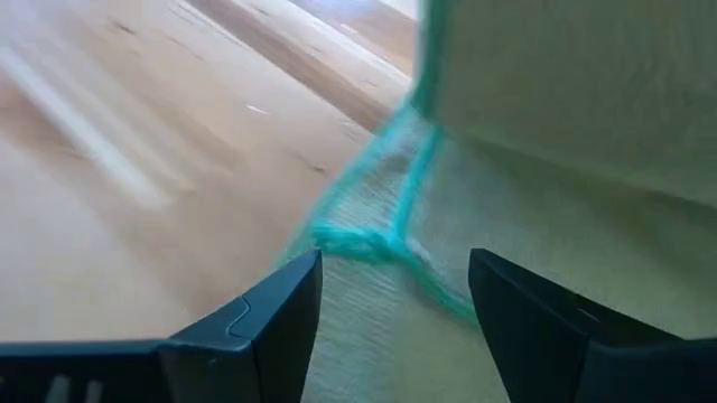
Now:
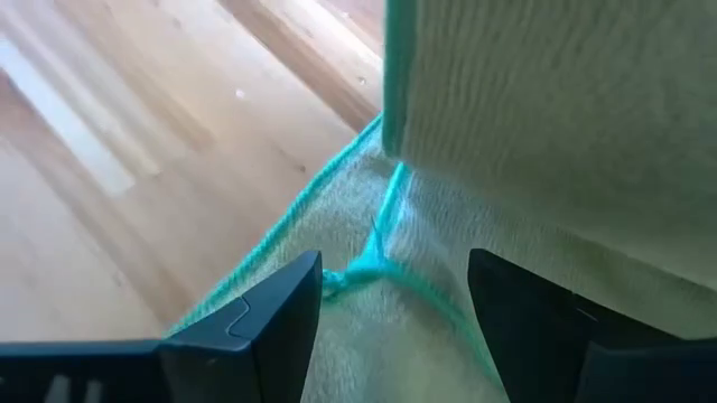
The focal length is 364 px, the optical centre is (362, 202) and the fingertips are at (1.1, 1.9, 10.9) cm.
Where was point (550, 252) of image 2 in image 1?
[590, 214]
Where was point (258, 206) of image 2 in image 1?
[284, 209]
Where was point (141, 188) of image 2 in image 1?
[176, 205]
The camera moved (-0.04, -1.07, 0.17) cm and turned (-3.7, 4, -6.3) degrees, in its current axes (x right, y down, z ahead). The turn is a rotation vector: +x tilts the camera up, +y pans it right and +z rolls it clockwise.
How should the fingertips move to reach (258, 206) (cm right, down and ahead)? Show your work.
Same point in image 1: (284, 209)
Lens distortion: small
With the camera's turn undone = (284, 209) rotated by (3.7, -4, 6.3) degrees = (258, 175)
Disparity in y = 175 - 206 = -31 px
Pixels from centre = 175 - 202 = -27 px
Depth = (focal length * move down - pixels from centre * move ahead) / disparity = (364 * (-1.07) - (-27) * 0.17) / (-31) = (-389.48 - (-4.59)) / (-31) = -384.89 / (-31) = 12.4 cm
Right of the camera = (x - centre x) * depth / focal length = (258 - 362) * 12.4 / 364 = -3.5 cm
Down from the camera = (y - centre y) * depth / focal length = (206 - 202) * 12.4 / 364 = 0.1 cm
From the fingertips = (right, down, depth) - fingertips = (-3.5, 0.1, 12.4) - (1.1, 1.9, 10.9) = (-4.6, -1.8, 1.5) cm
Would the fingertips close on that exact spot? no
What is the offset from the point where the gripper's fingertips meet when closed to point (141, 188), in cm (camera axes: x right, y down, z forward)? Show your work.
Same point in image 1: (176, 205)
Lens distortion: small
With the camera's turn undone = (176, 205) rotated by (3.7, -4, 6.3) degrees = (144, 158)
Disparity in y = 158 - 188 = -30 px
Pixels from centre = 158 - 202 = -44 px
Depth = (focal length * move down - pixels from centre * move ahead) / disparity = (364 * (-1.07) - (-44) * 0.17) / (-30) = (-389.48 - (-7.48)) / (-30) = -382 / (-30) = 12.7 cm
Right of the camera = (x - centre x) * depth / focal length = (141 - 362) * 12.7 / 364 = -7.7 cm
Down from the camera = (y - centre y) * depth / focal length = (188 - 202) * 12.7 / 364 = -0.5 cm
From the fingertips = (right, down, depth) - fingertips = (-7.7, -0.5, 12.7) - (1.1, 1.9, 10.9) = (-8.8, -2.4, 1.8) cm
Would the fingertips close on that exact spot? no
